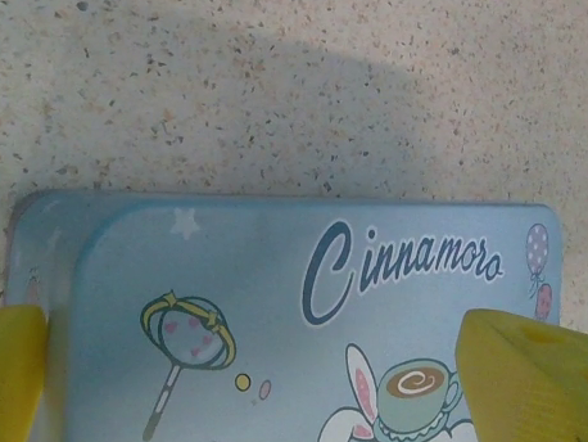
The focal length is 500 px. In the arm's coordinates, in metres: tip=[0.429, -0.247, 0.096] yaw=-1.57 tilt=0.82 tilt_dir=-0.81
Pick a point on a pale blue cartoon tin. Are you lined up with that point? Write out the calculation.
Pale blue cartoon tin: at (226, 327)
Going straight down, the gripper lands at: (234, 326)
Gap right in the image: about -0.001 m
Gap up in the image: about 0.000 m
Image right, in the arm's axes = (cos(yaw), sin(yaw)) = (cos(-1.57), sin(-1.57)) = (0.001, -1.000)
Image up, in the arm's axes = (-sin(yaw), cos(yaw)) = (1.000, 0.001)
Move = gap right * image right + gap up * image up = -0.001 * (0.001, -1.000) + 0.000 * (1.000, 0.001) = (0.000, 0.001) m
New position = tip + move = (0.429, -0.247) + (0.000, 0.001) = (0.429, -0.246) m
Length of the move = sqrt(0.000^2 + 0.001^2) = 0.001 m
Lined up (within 0.02 m)? 0.001 < 0.02, so yes
